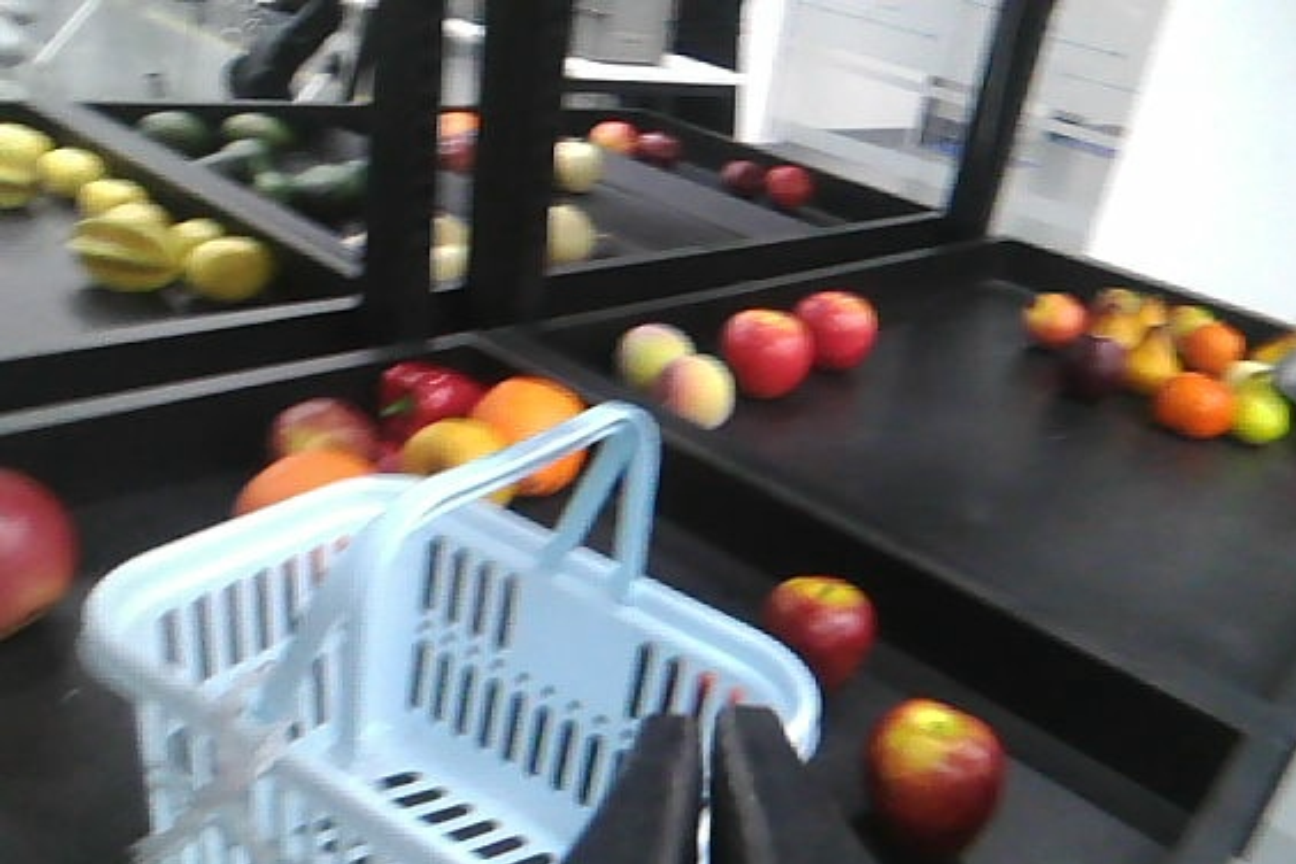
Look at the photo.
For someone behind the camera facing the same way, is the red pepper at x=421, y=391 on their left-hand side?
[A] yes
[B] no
A
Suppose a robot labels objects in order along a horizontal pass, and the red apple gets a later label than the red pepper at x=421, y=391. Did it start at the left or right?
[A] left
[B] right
A
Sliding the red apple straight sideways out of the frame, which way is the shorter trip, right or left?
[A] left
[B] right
B
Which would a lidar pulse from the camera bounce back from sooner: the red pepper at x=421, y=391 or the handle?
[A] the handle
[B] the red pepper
A
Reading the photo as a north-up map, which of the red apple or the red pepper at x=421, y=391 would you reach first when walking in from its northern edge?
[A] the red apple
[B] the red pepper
B
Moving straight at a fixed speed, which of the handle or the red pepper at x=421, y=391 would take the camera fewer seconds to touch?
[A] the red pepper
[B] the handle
B
